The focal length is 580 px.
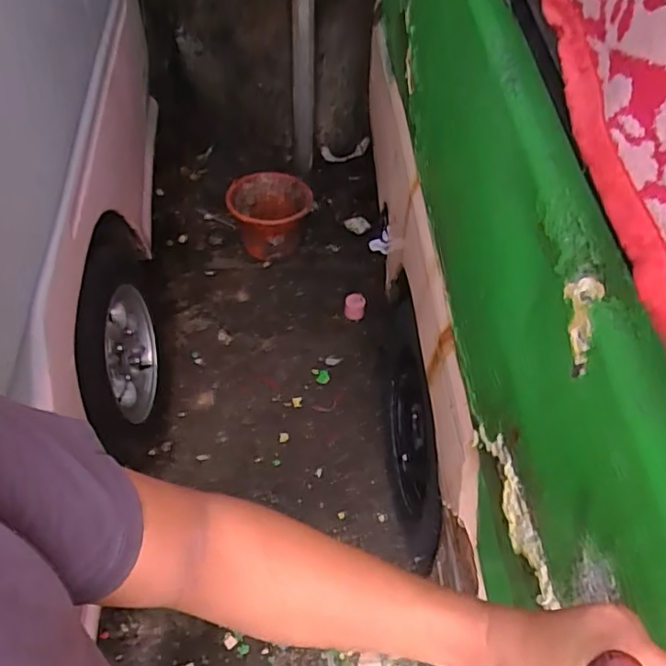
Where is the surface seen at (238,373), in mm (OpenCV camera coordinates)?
(-268, 115, 1594)

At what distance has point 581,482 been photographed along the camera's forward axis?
47.6cm

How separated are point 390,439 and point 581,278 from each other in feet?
3.307

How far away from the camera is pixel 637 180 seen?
1.315 ft

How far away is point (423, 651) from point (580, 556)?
0.183 m

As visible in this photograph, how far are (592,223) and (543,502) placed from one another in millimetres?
249

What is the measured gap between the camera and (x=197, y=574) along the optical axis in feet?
1.155

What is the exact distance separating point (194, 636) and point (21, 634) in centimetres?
115.2

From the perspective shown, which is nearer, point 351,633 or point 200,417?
point 351,633

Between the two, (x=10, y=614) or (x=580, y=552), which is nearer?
(x=10, y=614)

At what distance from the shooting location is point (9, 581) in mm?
210

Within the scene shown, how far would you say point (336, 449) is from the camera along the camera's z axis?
1.482 metres

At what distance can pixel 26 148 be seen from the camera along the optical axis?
1.198 m

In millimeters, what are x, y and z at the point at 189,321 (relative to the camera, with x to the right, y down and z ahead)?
(-431, -34, 1700)

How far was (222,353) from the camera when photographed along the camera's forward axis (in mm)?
1638

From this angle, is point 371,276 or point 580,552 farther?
point 371,276

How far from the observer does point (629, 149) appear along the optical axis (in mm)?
406

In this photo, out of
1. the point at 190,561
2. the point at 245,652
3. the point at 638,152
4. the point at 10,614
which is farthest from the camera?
the point at 245,652

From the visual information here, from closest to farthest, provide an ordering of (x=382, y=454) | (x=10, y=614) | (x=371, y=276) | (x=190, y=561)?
(x=10, y=614), (x=190, y=561), (x=382, y=454), (x=371, y=276)

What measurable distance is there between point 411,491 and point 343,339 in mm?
544

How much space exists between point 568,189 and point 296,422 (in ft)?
3.661

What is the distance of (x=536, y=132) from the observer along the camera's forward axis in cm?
55.0

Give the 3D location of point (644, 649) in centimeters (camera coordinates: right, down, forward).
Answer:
(15.8, 16.2, 29.6)
